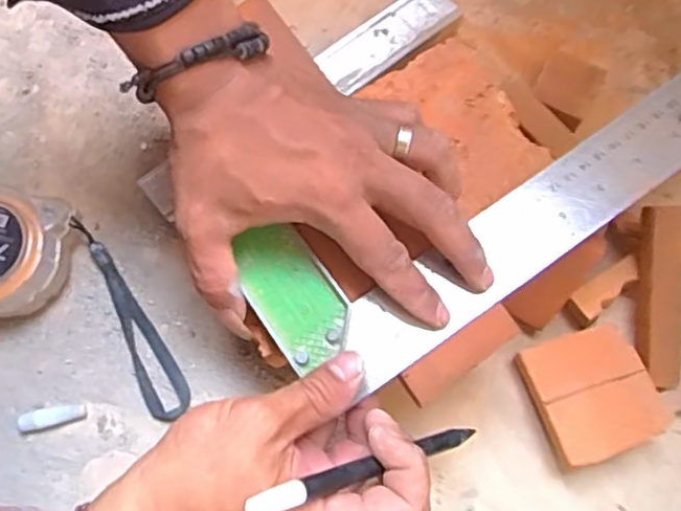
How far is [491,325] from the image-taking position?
32.0cm

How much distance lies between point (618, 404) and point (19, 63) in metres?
0.427

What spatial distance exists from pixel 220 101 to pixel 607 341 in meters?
0.243

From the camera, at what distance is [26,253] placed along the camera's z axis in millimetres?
362

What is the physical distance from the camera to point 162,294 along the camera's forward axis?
1.309ft

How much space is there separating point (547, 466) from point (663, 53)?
275 millimetres

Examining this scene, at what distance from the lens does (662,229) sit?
35.8 centimetres

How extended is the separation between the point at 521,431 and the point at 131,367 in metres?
0.230

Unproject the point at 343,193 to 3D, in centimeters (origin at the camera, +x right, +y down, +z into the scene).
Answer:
(0.1, -2.7, 28.8)

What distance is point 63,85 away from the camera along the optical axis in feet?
1.424

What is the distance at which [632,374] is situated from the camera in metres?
0.354

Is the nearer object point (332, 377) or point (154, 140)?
point (332, 377)

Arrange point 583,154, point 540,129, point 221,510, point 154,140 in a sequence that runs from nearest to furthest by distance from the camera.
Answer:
point 221,510
point 583,154
point 540,129
point 154,140

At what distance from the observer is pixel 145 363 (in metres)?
0.388

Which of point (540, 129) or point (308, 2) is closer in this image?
point (540, 129)

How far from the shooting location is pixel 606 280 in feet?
1.235

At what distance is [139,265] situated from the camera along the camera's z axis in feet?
1.321

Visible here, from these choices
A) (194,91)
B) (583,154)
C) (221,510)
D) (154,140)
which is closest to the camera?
(221,510)

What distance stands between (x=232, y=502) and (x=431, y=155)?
0.573 ft

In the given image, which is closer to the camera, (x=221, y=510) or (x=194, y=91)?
(x=221, y=510)

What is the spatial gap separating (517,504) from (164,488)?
0.203 metres

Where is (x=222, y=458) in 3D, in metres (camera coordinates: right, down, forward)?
(-0.047, 0.080, 0.261)

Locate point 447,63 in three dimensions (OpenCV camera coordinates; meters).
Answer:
(0.061, -0.110, 0.374)
